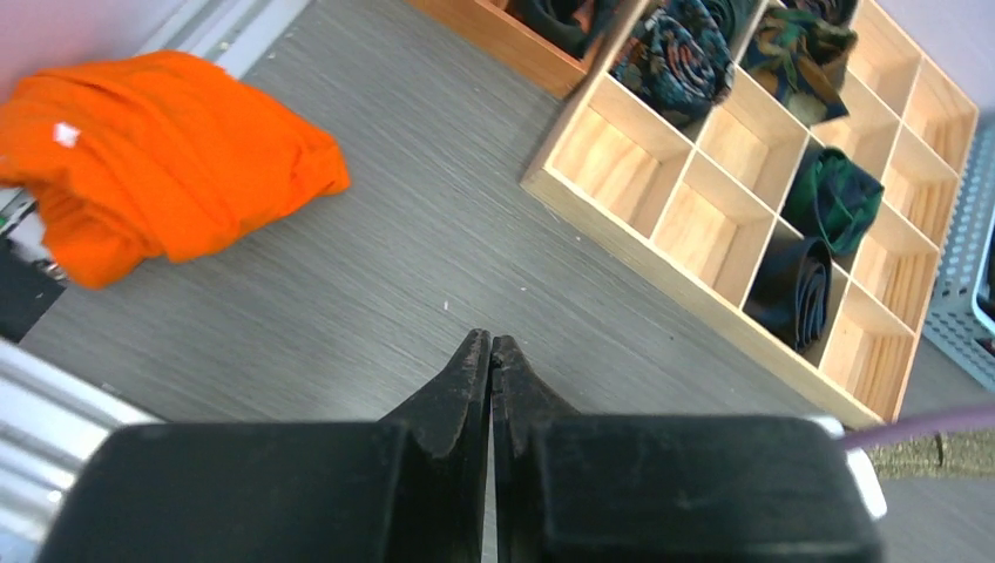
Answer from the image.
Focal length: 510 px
what sideways move puts the gripper in line with the wooden tray at (671, 194)? (Unit: centimetres)
15.5 right
Compute the lateral displacement of the orange cloth at (195, 161) from the center of the fingertips. (Unit: centimetres)
18.4 left
Distance the end effector must still advance to come level with the wooden tray at (671, 194)? (Unit: centimetres) Leave out the unit.
26.2
Estimate how much forward motion is left before the fingertips draw level with the orange cloth at (195, 161). (Unit: centimetres) Leave out the unit.
17.6
